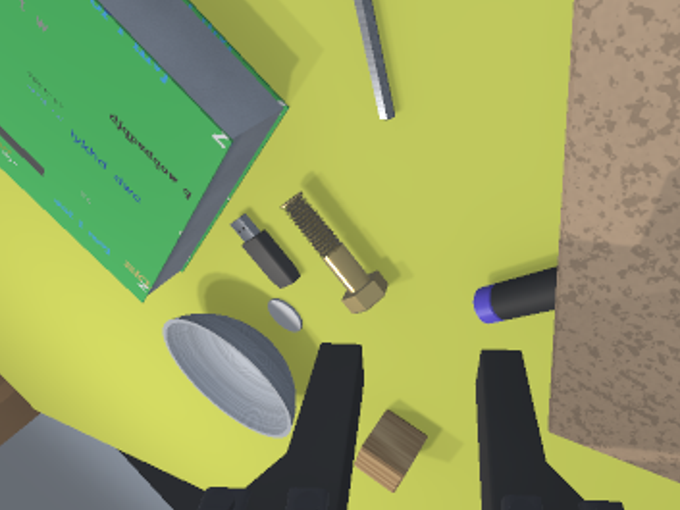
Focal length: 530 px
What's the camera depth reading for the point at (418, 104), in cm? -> 17.7
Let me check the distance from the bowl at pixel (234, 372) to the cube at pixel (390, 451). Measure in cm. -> 14.5
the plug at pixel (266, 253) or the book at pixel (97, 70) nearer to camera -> book
